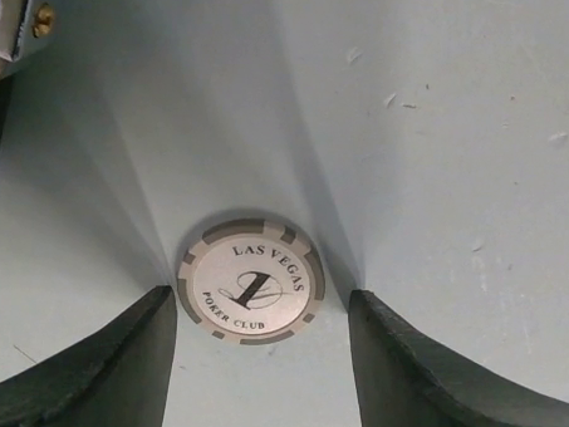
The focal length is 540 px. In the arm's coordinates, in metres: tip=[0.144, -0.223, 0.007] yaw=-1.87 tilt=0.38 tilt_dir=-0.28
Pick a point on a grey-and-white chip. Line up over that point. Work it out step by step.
Grey-and-white chip: at (249, 273)
Going straight down, the gripper lands at: (257, 300)
Offset right in the image: about -0.002 m
Offset up in the image: about 0.010 m
Image right, in the arm's axes = (cos(yaw), sin(yaw)) = (cos(-1.87), sin(-1.87)) = (-0.295, -0.956)
Image up, in the arm's axes = (-sin(yaw), cos(yaw)) = (0.956, -0.295)
Move = offset right * image right + offset up * image up = -0.002 * (-0.295, -0.956) + 0.010 * (0.956, -0.295) = (0.010, -0.001) m
Target = tip + move = (0.144, -0.223) + (0.010, -0.001) = (0.154, -0.224) m
Length of the move = sqrt(0.010^2 + (-0.001)^2) = 0.010 m
Lined up before the move (within 0.02 m)? 0.010 < 0.02, so yes
